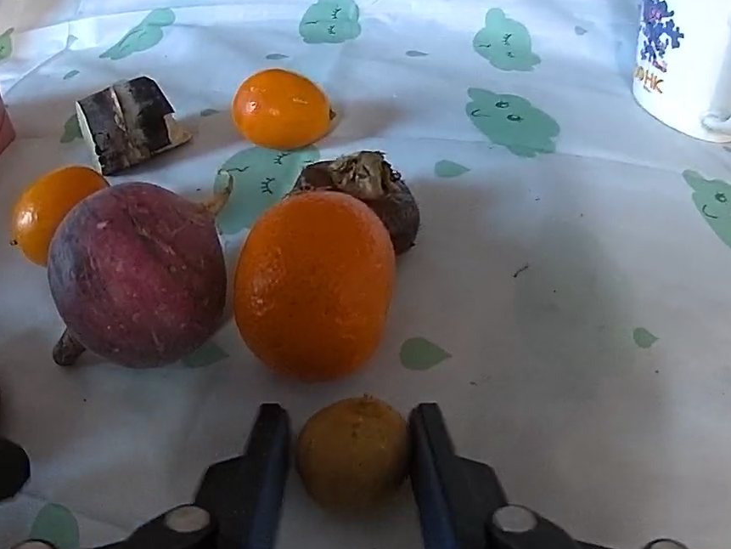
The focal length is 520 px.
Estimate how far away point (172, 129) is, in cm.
21.4
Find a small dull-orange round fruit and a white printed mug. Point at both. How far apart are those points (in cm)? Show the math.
Small dull-orange round fruit: pixel (353, 450), depth ≈ 10.4 cm
White printed mug: pixel (708, 41), depth ≈ 19.5 cm
Gap in the image plane ≈ 24.1 cm
Depth gap = 19.5 - 10.4 = 9.1 cm
Total distance = sqrt(gap in the image plane^2 + depth gap^2) = sqrt(24.1^2 + 9.1^2) = 25.8 cm
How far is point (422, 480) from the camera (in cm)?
9.8
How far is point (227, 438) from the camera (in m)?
0.13
